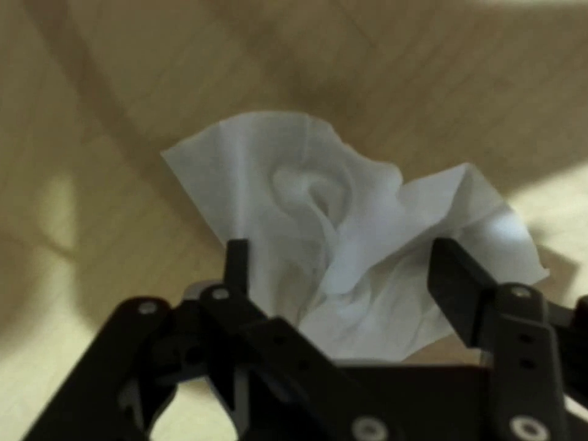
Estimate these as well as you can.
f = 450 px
Q: The surface at [181, 343] vs the surface at [108, 211]: is the first one nearer the camera?
A) Yes
B) No
A: A
Q: Estimate the real-world distance between the napkin @ [357, 209] and the surface at [108, 211].
A) 99 mm
B) 10 mm
C) 21 mm
D) 45 mm
A: A
Q: Tell me if the surface at [201, 424] is farther away than the napkin @ [357, 209].
A) No
B) Yes
A: B
Q: So how far away from us is the surface at [102, 164] in this picture?
A) 168 mm
B) 93 mm
A: A
